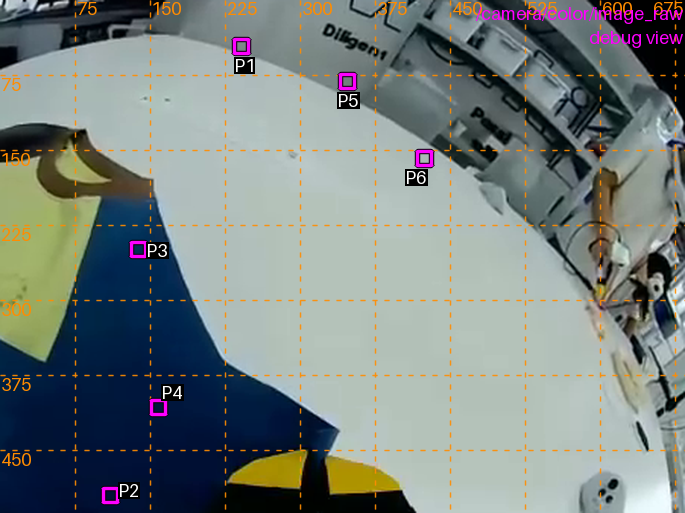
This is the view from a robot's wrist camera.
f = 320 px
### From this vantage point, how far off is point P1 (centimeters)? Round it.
212 cm

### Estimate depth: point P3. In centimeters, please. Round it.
18 cm

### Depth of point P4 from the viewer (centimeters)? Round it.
12 cm

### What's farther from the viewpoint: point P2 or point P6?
Point P6

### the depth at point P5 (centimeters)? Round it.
228 cm

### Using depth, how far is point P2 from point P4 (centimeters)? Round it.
5 cm

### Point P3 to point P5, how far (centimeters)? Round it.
253 cm

